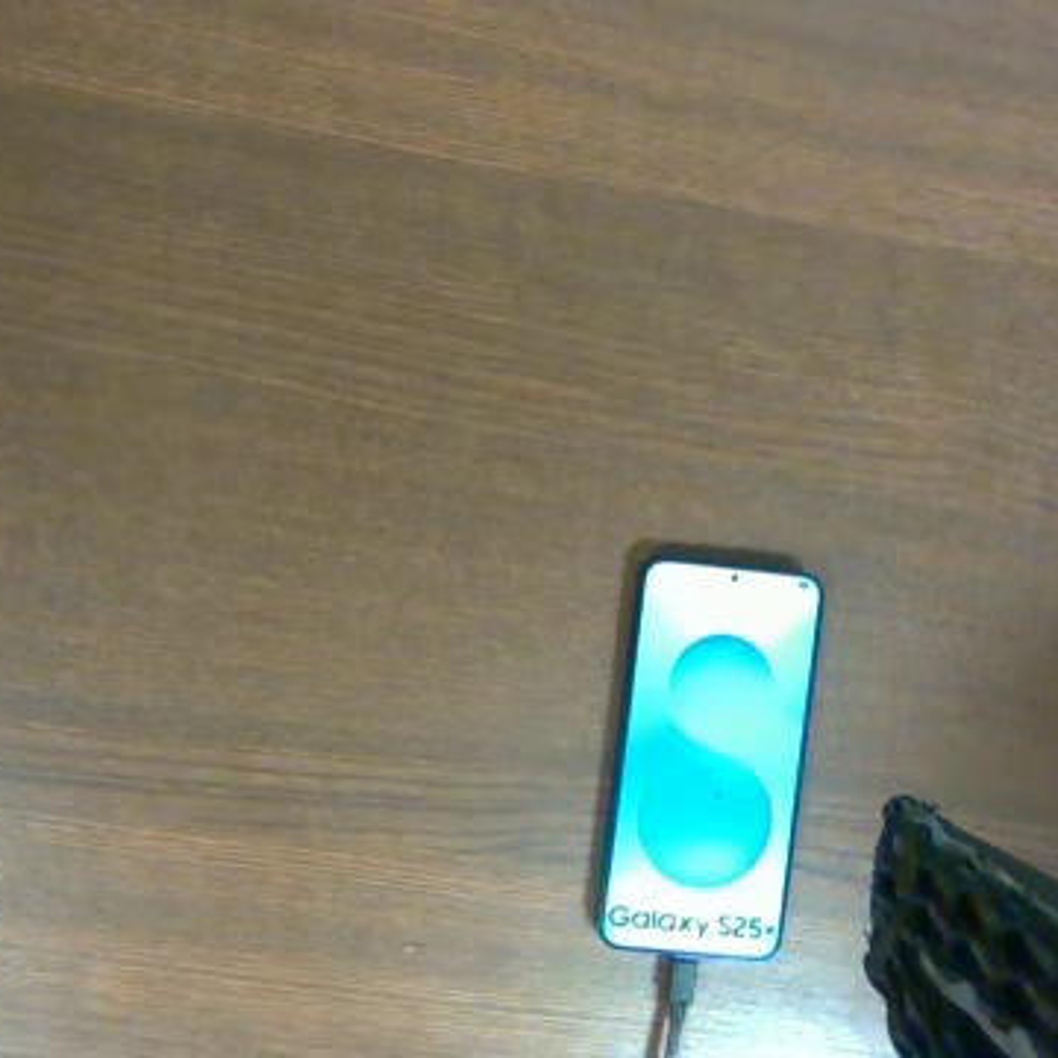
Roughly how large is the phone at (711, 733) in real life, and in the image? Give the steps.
Real size ≈ 16.0 cm
Edge pixels: (687, 952), (732, 558)
Apparent size = √((732 - 687)² + (952 - 558)²) = 397 px
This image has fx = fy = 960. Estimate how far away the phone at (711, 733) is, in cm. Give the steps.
Depth = focal length · real size / apparent size = 960 · 16.0 / 397 = 38.7 cm
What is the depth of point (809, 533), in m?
0.393
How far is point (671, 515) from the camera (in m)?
0.389
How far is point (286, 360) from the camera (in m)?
0.377
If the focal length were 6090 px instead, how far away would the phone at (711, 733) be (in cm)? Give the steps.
Depth = focal length · real size / apparent size = 6090 · 16.0 / 397 = 245.4 cm
